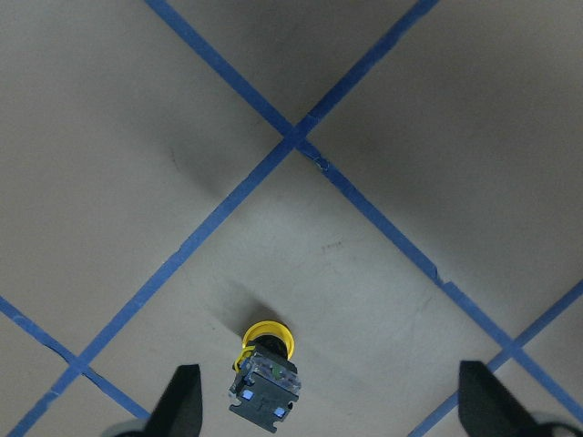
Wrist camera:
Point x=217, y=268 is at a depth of 31.6 cm.
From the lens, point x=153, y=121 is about 29.6 cm away.
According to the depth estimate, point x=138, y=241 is 31.1 cm from the camera.
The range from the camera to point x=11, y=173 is 30.0 cm.
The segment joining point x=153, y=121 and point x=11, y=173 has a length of 10.9 cm.
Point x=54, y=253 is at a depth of 31.1 cm.
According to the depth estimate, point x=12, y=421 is 33.6 cm from the camera.
